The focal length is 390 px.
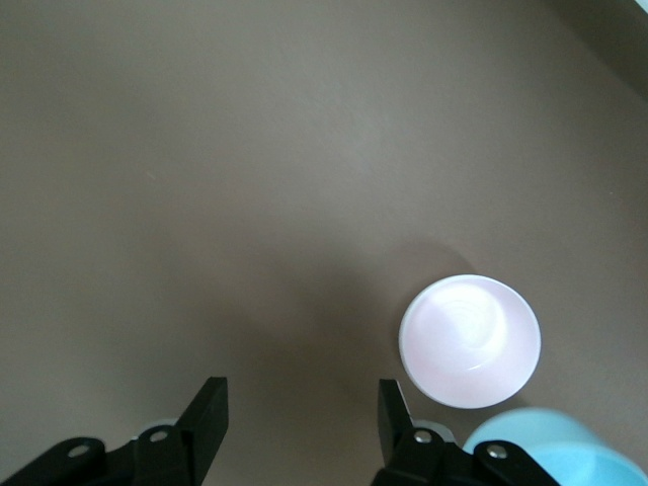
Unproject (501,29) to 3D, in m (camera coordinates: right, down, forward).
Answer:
(0.157, -0.196, 0.350)

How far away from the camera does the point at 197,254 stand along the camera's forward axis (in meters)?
0.397

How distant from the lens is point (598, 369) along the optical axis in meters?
0.375

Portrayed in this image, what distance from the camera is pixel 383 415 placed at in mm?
138

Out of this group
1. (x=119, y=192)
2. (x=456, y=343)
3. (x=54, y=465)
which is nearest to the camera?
(x=54, y=465)

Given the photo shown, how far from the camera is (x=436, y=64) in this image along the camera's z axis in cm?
35.9

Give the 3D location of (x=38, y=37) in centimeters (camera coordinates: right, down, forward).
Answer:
(-28.7, -20.9, 38.9)

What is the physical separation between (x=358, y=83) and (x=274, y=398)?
32.5cm

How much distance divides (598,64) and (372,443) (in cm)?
41.8

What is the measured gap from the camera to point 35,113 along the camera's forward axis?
39.8 cm

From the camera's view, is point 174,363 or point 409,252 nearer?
point 409,252

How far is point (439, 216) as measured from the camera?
373mm

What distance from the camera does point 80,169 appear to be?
1.312ft

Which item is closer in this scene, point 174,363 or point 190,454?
point 190,454

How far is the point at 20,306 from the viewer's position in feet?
1.389

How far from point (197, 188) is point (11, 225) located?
0.211 metres

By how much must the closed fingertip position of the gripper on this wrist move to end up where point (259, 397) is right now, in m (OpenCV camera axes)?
(-0.060, 0.095, 0.246)

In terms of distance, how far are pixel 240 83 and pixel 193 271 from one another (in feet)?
0.629

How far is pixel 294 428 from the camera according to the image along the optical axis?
16.19 inches

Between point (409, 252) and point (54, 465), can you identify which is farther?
point (409, 252)

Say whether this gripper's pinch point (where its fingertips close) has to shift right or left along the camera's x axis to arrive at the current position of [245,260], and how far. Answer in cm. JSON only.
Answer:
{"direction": "left", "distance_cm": 7.1}

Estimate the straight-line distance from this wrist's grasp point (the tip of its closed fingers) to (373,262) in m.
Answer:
0.231

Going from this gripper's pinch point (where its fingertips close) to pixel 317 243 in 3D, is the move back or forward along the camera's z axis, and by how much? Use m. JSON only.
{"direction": "forward", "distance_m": 0.221}

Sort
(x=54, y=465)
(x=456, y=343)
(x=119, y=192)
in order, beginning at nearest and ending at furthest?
(x=54, y=465) < (x=456, y=343) < (x=119, y=192)

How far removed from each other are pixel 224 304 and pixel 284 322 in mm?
64

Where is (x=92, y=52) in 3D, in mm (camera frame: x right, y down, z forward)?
(-233, -194, 386)

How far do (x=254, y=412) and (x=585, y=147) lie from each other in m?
0.414
